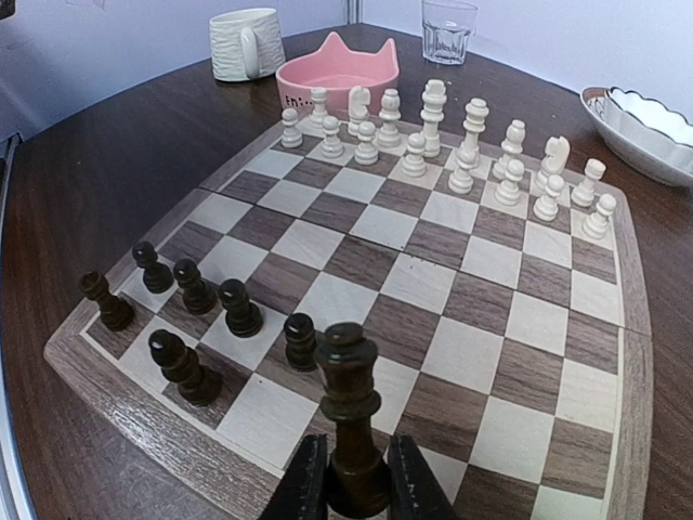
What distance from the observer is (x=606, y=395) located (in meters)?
0.128

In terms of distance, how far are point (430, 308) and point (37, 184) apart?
41.4cm

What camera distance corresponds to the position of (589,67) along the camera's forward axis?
0.423 meters

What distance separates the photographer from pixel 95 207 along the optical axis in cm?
25.9

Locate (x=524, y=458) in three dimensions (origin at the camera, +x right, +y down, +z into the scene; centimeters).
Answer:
(6.6, 7.7, 11.5)

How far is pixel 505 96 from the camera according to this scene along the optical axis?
404 millimetres

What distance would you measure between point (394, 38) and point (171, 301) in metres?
0.620

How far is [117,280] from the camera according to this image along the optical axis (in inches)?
6.84

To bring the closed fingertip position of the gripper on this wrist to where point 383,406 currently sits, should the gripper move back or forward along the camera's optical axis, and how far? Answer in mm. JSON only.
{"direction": "forward", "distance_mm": 41}

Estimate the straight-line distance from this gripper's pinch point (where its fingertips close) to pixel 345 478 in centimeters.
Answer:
2.0

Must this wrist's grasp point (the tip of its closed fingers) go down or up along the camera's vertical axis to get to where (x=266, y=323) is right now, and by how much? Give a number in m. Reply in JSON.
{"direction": "up", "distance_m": 0.025}

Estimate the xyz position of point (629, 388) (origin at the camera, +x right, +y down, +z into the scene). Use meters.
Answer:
(0.128, 0.061, 0.129)

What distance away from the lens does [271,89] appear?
16.04 inches

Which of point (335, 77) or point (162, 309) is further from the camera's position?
point (335, 77)

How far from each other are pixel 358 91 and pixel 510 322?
0.186 metres

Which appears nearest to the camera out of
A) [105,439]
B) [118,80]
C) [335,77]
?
[105,439]

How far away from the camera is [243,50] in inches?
14.72

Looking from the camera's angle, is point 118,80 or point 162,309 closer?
point 162,309

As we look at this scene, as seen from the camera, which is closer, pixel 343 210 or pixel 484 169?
pixel 343 210

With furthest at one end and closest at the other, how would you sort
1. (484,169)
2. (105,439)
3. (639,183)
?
(639,183), (484,169), (105,439)

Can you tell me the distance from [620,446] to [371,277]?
14.0 cm

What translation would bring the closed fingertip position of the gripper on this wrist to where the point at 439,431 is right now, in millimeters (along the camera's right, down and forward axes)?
(31, 11, 33)

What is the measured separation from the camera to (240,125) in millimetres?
340

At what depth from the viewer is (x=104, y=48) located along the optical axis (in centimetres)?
43.9

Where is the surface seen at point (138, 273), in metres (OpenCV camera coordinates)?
(-0.117, 0.009, 0.177)

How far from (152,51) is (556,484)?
0.726 m

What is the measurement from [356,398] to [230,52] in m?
0.455
